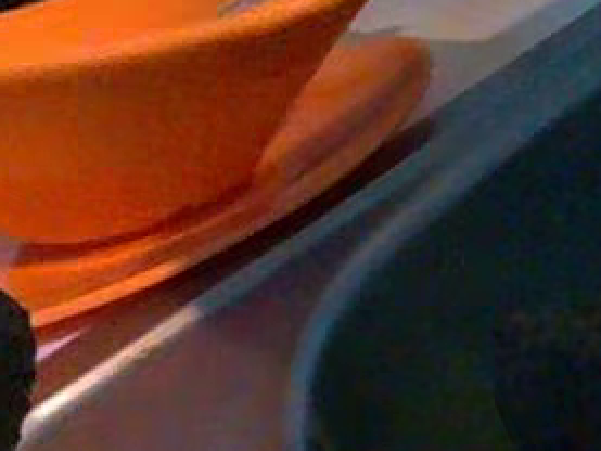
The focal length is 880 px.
d(pixel (580, 384), pixel (183, 369)) (centimetres) ... 12.4
Distance (pixel (187, 89), pixel (48, 228)) (centimetres) ... 6.8
spatial distance pixel (11, 16) to pixel (226, 217) (centimetres) ... 16.9
